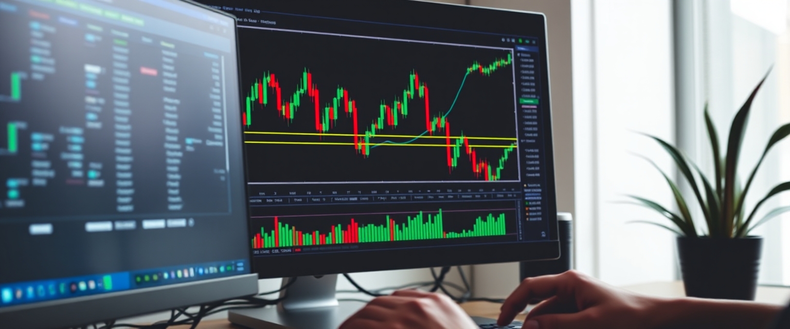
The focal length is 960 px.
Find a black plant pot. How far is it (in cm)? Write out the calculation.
Pixel: (720, 267)
Endpoints: (680, 263), (759, 269)
Span in the image = √((759 − 680)² + (269 − 263)²) = 79 px
True span ≈ 12.8 cm
Distance = focal length × true span / span in the image = 960 × 12.8 / 79 = 155.5 cm
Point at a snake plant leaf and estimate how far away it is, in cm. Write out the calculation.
Pixel: (736, 151)
Endpoints: (725, 218), (769, 69)
Span in the image = √((769 − 725)² + (218 − 69)²) = 155 px
True span ≈ 25.4 cm
Distance = focal length × true span / span in the image = 960 × 25.4 / 155 = 157.3 cm
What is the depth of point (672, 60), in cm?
211.0
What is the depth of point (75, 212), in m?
0.920
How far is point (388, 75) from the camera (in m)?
1.319
